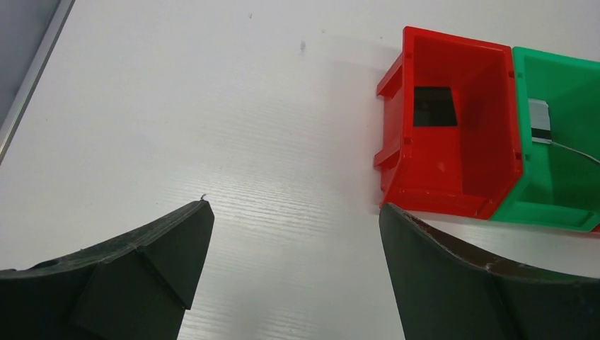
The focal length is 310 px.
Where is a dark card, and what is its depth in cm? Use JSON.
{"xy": [434, 106], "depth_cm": 37.8}
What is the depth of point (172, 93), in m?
0.343
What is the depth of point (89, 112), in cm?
32.6
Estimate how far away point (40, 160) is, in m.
0.308
